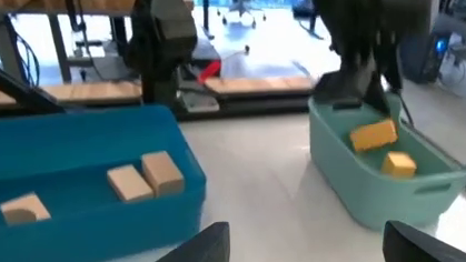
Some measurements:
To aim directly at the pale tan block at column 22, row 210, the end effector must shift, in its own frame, down.
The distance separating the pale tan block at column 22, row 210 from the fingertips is 12.9 in.
